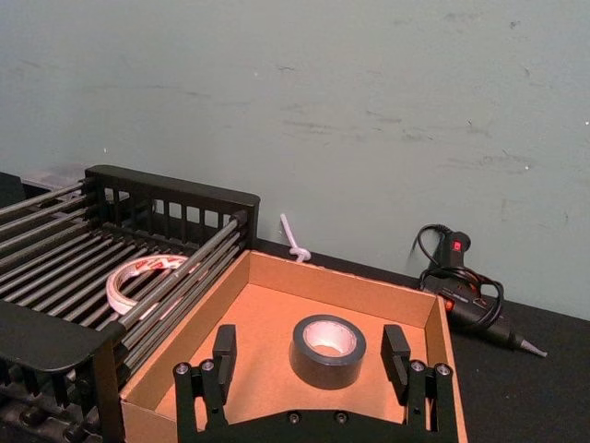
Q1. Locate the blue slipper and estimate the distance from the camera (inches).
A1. No blue slipper in view.

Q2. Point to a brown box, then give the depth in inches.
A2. (343, 287), 14.4 in

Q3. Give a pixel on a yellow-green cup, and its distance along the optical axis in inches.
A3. Yellow-green cup not found.

